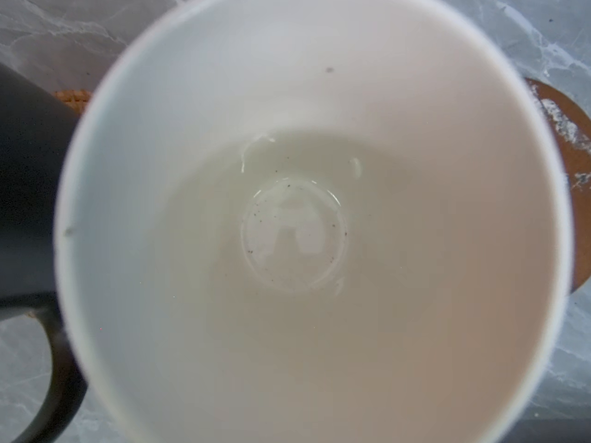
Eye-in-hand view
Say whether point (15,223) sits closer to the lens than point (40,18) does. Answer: yes
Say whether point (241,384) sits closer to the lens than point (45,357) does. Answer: yes
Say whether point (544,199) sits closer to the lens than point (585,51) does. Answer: yes
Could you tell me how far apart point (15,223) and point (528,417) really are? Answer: 22.3 cm
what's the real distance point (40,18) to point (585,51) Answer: 29.4 cm
